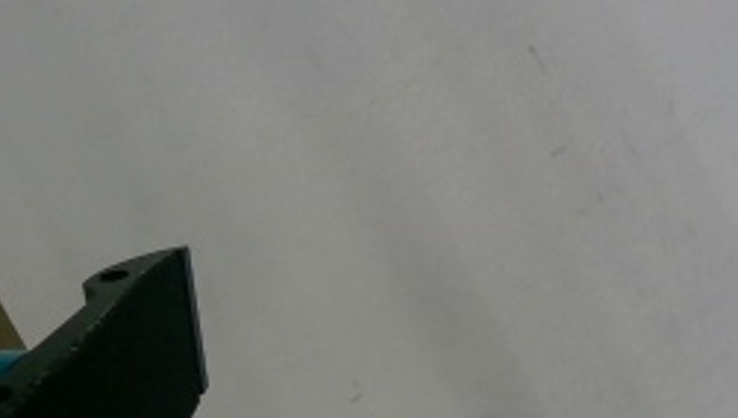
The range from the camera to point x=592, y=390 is 0.251 m.
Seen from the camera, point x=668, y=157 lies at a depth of 0.260 m.
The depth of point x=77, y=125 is 0.275 m.
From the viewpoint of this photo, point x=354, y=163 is 0.267 m away.
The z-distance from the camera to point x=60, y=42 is 0.279 m.
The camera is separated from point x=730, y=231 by 0.255 m.
